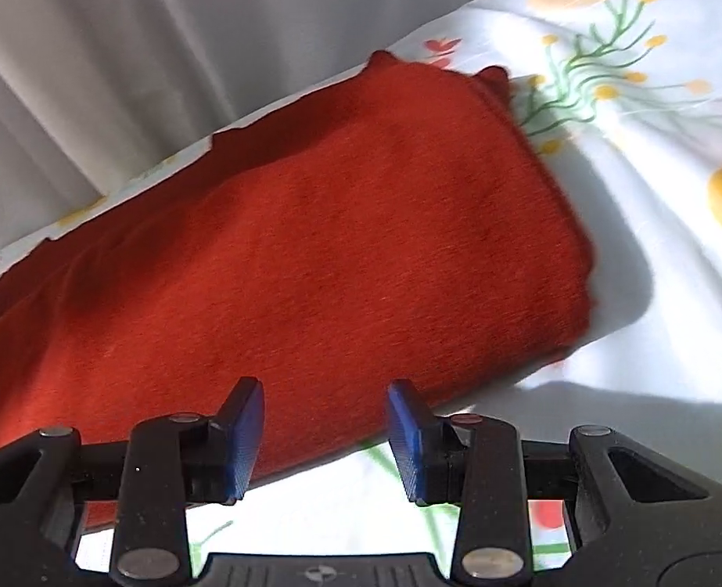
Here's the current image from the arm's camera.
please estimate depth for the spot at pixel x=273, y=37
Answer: roughly 39.5 centimeters
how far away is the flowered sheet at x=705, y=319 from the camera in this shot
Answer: roughly 15.9 centimeters
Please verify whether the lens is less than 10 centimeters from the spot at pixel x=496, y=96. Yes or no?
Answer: no
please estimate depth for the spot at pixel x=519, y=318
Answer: roughly 17.6 centimeters
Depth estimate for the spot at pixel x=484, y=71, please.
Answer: roughly 27.5 centimeters
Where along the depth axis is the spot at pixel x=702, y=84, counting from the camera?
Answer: roughly 21.3 centimeters
